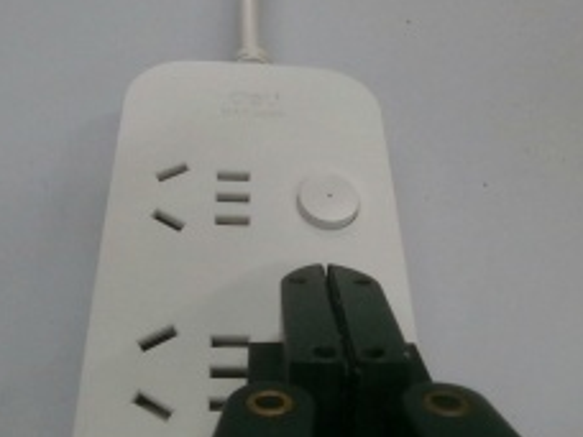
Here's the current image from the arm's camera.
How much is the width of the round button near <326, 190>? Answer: approximately 0.5 in
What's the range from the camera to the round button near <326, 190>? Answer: approximately 5.1 in
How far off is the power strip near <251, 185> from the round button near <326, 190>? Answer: approximately 0.7 in
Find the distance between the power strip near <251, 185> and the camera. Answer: approximately 5.1 in
